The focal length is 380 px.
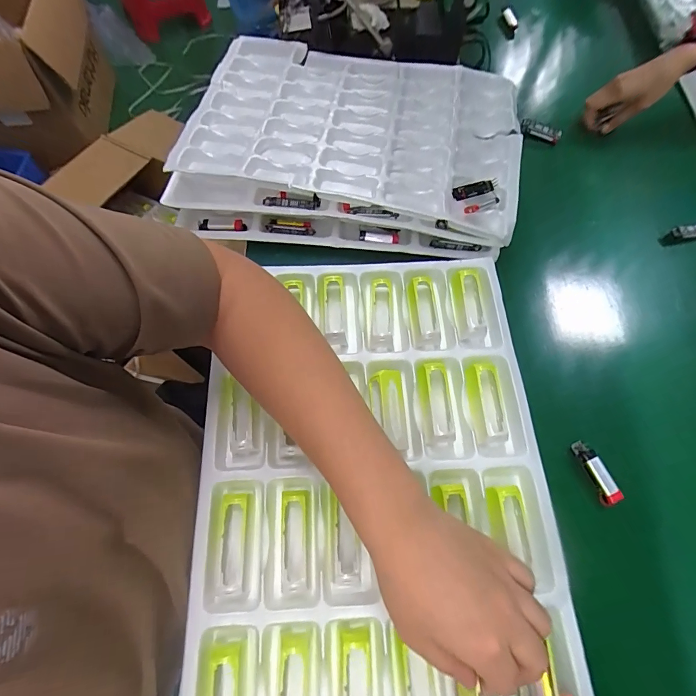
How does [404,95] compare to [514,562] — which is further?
[404,95]

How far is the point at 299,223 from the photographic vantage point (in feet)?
1.767

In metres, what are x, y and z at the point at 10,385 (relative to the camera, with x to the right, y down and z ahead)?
(-0.160, 0.018, 0.182)

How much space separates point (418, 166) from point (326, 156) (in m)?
0.128

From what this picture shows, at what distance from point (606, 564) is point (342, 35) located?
0.885 m

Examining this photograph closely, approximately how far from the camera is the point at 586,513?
0.516 meters

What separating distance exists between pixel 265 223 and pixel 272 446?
33.1cm

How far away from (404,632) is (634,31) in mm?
1462

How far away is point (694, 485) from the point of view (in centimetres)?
47.8

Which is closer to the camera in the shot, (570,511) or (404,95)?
(570,511)

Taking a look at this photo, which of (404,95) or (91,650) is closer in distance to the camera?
(91,650)

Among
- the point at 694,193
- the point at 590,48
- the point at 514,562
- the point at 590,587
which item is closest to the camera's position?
the point at 514,562

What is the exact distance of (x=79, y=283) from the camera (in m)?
0.210

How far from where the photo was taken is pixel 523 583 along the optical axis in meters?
0.280

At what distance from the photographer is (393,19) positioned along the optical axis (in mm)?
649

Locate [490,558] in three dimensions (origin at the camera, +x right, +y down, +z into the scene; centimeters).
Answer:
(10.2, 15.1, 27.5)

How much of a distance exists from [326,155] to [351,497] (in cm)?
44.0

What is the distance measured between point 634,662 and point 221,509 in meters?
0.500

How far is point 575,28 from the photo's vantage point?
99.1 centimetres

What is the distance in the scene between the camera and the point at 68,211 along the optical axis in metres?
0.215

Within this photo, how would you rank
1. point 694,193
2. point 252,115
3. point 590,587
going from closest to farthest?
point 590,587 → point 252,115 → point 694,193

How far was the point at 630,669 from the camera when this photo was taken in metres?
0.437

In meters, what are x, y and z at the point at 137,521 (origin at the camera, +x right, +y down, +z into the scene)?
(-0.142, 0.117, 0.259)
